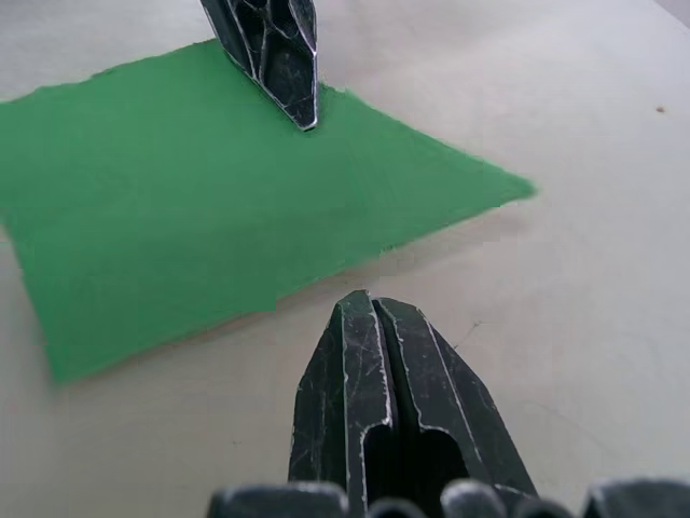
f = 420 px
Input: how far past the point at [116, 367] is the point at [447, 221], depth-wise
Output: Roughly 2.5 centimetres
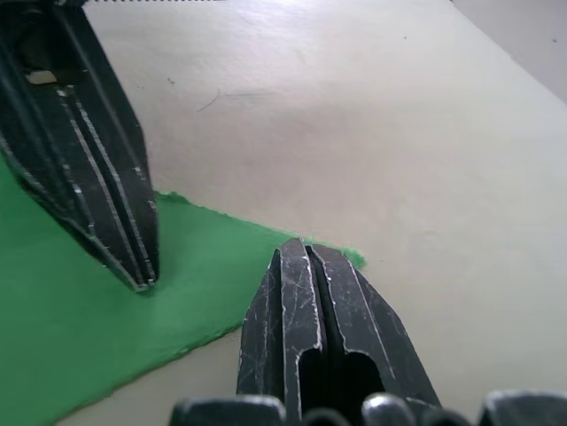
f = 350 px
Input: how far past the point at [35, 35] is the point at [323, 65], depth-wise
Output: Roughly 8.8 centimetres
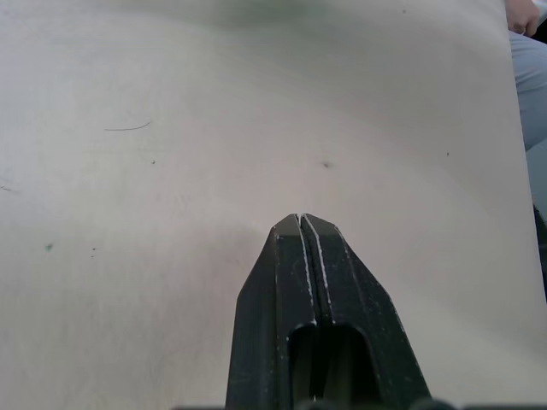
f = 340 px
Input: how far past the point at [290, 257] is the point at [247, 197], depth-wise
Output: Roughly 6.0 centimetres
